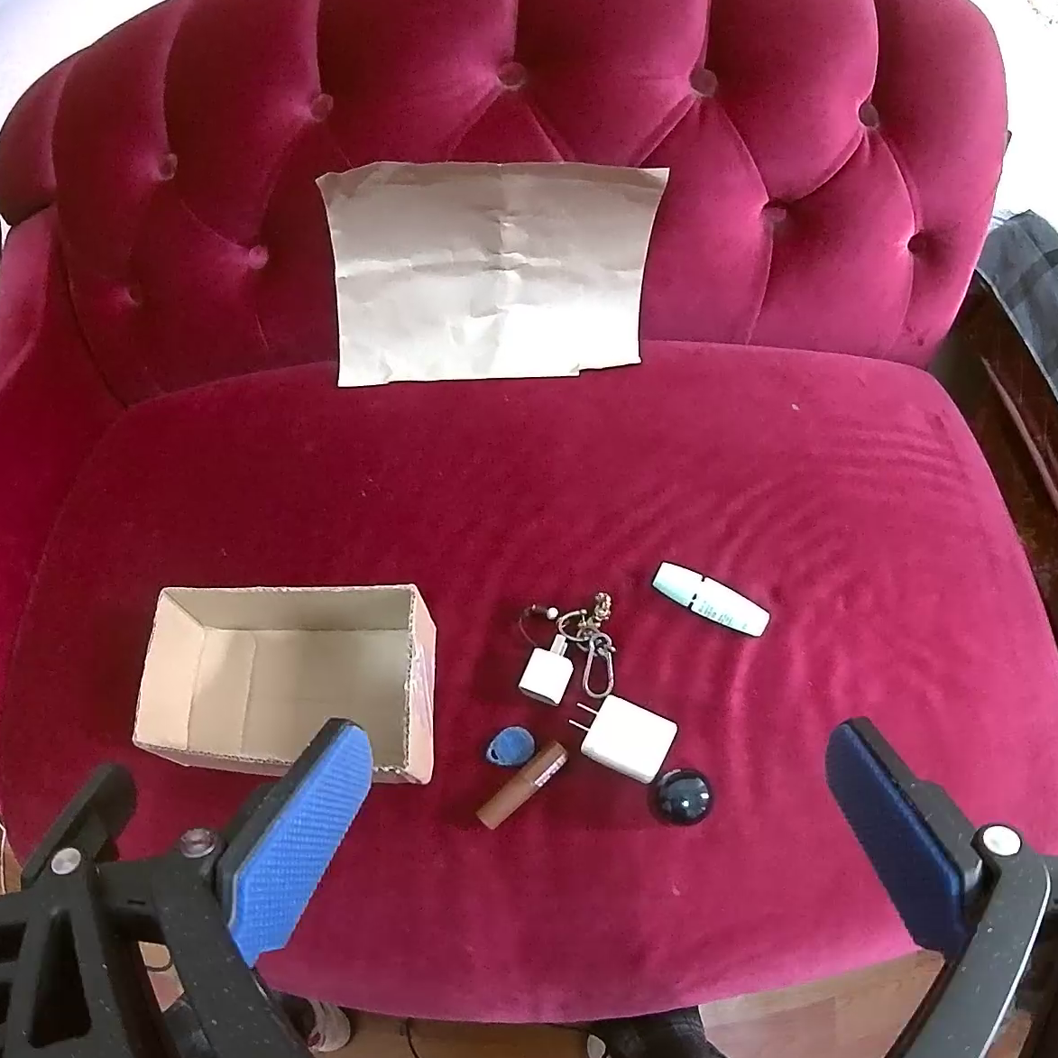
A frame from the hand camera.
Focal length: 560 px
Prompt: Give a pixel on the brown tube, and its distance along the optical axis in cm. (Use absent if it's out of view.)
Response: (x=520, y=786), 33.6 centimetres

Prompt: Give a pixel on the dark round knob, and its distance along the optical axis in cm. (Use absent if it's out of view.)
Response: (x=681, y=796), 31.6 centimetres

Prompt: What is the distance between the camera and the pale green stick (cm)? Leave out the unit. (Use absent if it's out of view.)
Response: 39.6

